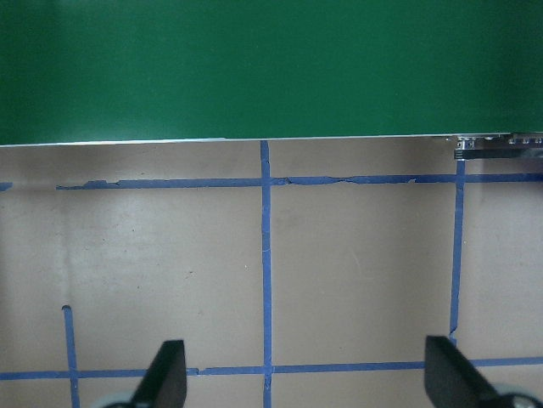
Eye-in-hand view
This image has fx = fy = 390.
distant one of pixel 118,45, pixel 100,147	pixel 100,147
lens-to-brown tabletop located at 356,272 distance	49.7 centimeters
depth order pixel 518,53 vs pixel 474,358 - farther	pixel 474,358
